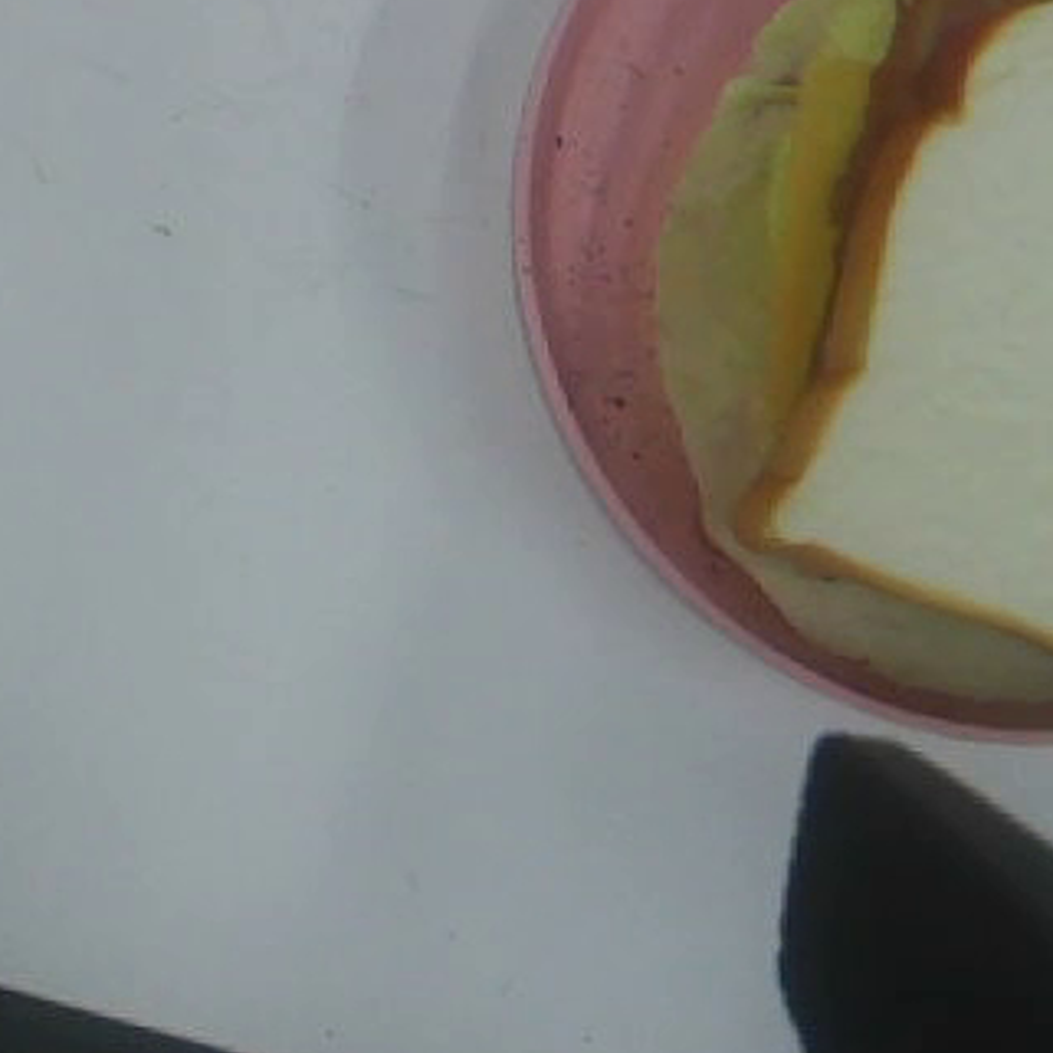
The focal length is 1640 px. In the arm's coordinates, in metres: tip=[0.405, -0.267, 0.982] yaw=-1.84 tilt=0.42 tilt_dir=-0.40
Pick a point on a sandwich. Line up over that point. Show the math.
Sandwich: at (1031, 369)
Where the gripper would land: (204, 640)
Offset right in the picture ≈ 0.158 m
Offset up in the picture ≈ 0.056 m
Picture right, in the arm's axes = (cos(yaw), sin(yaw)) = (cos(-1.84), sin(-1.84)) = (-0.266, -0.964)
Picture up, in the arm's axes = (-sin(yaw), cos(yaw)) = (0.964, -0.266)
Move = offset right × picture right + offset up × picture up = 0.158 × (-0.266, -0.964) + 0.056 × (0.964, -0.266) = (0.012, -0.167) m
Target = tip + move = (0.405, -0.267) + (0.012, -0.167) = (0.417, -0.434) m
Length of the move = √(0.012² + (-0.167)²) = 0.167 m
Lined up before the move (within 0.02 m)? 0.167 ≥ 0.02, so no
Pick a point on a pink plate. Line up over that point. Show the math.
Pink plate: at (621, 77)
Where the gripper would land: (204, 640)
Offset right in the picture ≈ 0.092 m
Offset up in the picture ≈ 0.125 m
Picture right, in the arm's axes = (cos(yaw), sin(yaw)) = (cos(-1.84), sin(-1.84)) = (-0.266, -0.964)
Picture up, in the arm's axes = (-sin(yaw), cos(yaw)) = (0.964, -0.266)
Move = offset right × picture right + offset up × picture up = 0.092 × (-0.266, -0.964) + 0.125 × (0.964, -0.266) = (0.096, -0.122) m
Target = tip + move = (0.405, -0.267) + (0.096, -0.122) = (0.501, -0.389) m
Length of the move = √(0.096² + (-0.122)²) = 0.155 m
Lined up before the move (within 0.02 m)? 0.155 ≥ 0.02, so no
